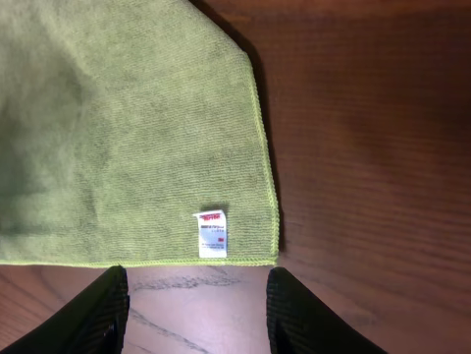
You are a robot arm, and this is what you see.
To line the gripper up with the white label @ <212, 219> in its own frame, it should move 1.2 cm right and 5.4 cm down.
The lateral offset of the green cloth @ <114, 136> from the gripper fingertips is 6.8 cm left.
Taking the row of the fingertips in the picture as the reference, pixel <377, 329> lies below it.
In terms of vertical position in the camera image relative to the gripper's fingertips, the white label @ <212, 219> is further up.
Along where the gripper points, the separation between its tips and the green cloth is 17.9 cm.
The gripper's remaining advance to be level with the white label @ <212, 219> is 12.5 cm.
